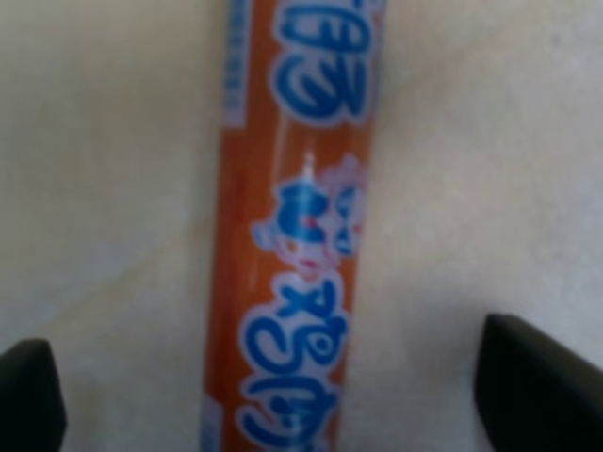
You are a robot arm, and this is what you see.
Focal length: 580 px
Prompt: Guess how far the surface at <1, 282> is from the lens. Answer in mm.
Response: approx. 144 mm

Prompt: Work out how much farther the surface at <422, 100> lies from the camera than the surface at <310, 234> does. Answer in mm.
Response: approx. 30 mm

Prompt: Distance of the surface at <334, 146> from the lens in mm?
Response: approx. 95 mm

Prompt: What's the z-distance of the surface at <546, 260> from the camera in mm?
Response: approx. 126 mm

